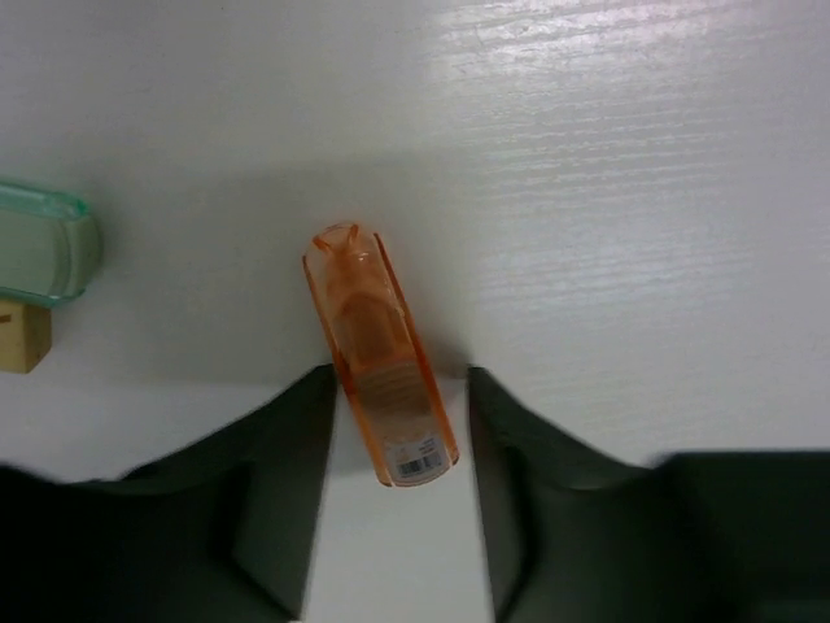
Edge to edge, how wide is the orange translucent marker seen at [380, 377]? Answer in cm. 2
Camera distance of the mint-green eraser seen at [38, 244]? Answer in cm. 12
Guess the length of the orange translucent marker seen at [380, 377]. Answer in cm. 7
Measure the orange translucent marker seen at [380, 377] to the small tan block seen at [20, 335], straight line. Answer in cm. 9
